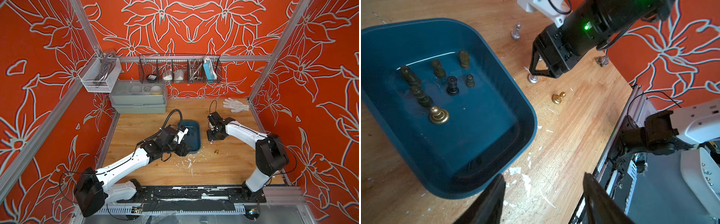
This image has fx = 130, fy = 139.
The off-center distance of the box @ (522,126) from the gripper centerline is 4 cm to the left.
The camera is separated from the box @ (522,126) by 26 cm.
